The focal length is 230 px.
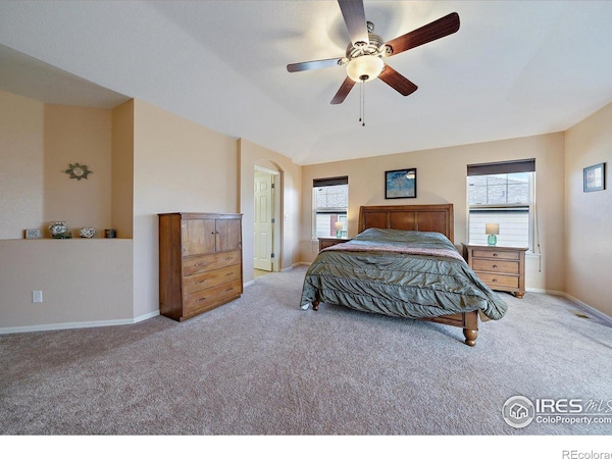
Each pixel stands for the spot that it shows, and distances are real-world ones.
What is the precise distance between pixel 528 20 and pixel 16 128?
5.23m

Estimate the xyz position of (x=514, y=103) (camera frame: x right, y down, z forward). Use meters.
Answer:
(2.85, -1.73, 3.19)

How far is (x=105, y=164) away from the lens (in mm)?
2847

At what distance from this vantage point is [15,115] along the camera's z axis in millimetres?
2494

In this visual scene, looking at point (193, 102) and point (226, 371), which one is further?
point (193, 102)

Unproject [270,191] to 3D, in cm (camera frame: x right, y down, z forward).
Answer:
(-81, -87, 514)

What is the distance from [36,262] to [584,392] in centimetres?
487

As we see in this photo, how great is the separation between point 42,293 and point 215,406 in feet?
8.15

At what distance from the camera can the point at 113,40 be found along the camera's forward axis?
2.04 metres

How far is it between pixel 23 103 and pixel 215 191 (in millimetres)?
2274

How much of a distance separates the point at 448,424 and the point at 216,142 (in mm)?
4166

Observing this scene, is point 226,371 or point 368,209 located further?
point 368,209

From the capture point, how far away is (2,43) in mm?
1837

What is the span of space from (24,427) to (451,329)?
3347mm

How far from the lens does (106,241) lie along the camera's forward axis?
2.55 metres

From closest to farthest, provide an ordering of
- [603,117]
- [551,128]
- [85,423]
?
[85,423]
[603,117]
[551,128]

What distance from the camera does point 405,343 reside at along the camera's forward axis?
7.17ft

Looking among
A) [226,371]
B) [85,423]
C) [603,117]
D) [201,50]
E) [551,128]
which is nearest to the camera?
[85,423]

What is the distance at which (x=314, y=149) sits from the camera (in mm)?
5091

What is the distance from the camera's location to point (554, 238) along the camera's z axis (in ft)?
11.9

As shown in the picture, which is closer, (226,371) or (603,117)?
(226,371)

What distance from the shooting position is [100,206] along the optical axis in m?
2.83

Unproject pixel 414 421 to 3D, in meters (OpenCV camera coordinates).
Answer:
(0.62, 1.11, 1.33)
